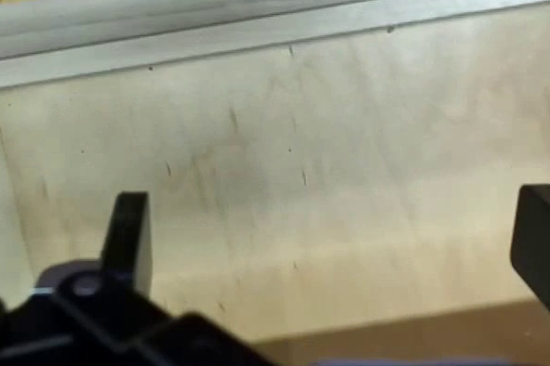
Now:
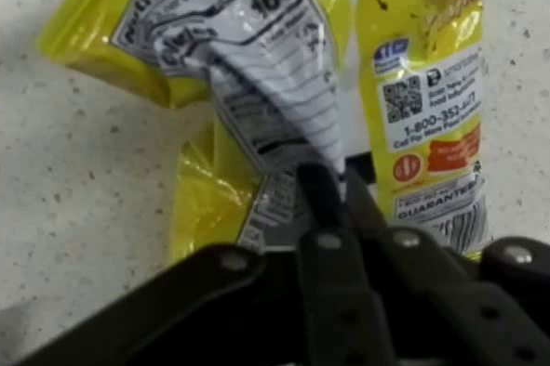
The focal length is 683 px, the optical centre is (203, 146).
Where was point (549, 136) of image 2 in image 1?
out of view
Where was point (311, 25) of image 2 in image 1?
out of view
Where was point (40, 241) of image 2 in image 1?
out of view
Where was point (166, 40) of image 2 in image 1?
out of view
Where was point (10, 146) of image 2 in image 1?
out of view
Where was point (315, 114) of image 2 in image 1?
out of view
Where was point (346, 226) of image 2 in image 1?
on the gripper
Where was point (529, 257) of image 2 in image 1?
on the gripper
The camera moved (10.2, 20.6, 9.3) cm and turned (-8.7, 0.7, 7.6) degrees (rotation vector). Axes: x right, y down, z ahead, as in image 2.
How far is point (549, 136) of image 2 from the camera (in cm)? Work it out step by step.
In image 1: out of view, so can't triangulate
Depth by eye ≈ 22.9 cm
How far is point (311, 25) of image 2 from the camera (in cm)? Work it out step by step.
In image 1: out of view, so can't triangulate
Depth by eye ≈ 14.1 cm
